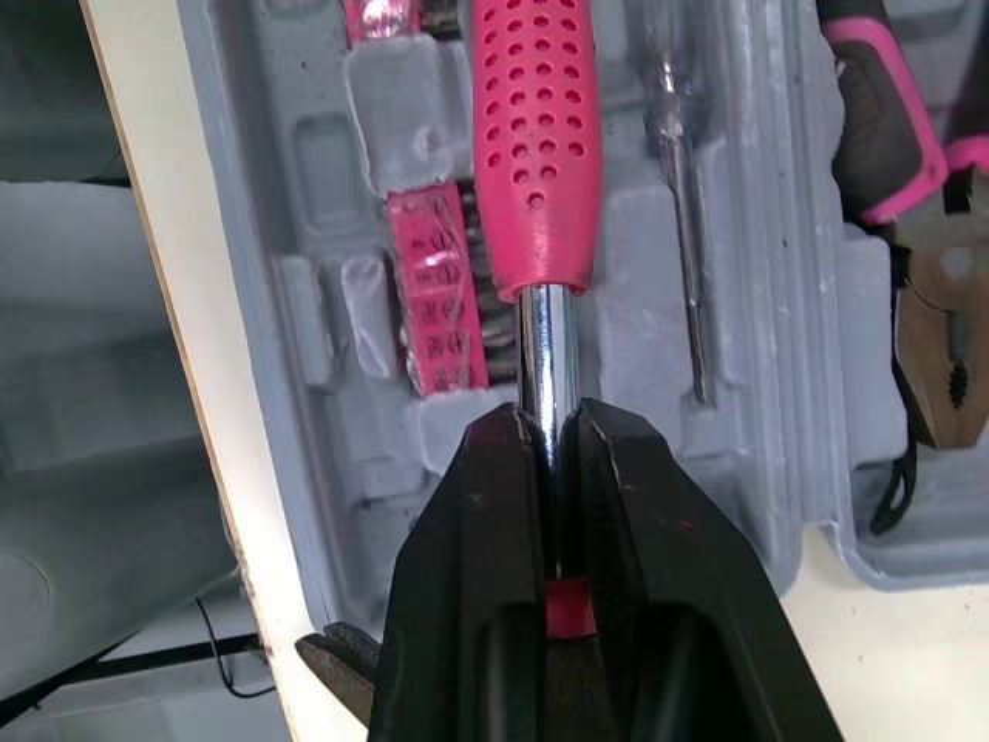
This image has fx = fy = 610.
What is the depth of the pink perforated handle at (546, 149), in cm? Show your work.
Actual size ≈ 2.2 cm
Edges: (475, 151), (601, 148)
Size in pixels = √((601 - 475)² + (151 - 148)²) = 126 px
Distance from the camera = focal length × actual size / size in pixels = 610 × 2.2 / 126 = 10.7 cm
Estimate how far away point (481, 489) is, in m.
0.070
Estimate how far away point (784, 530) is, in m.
0.145
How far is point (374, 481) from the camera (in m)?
0.155
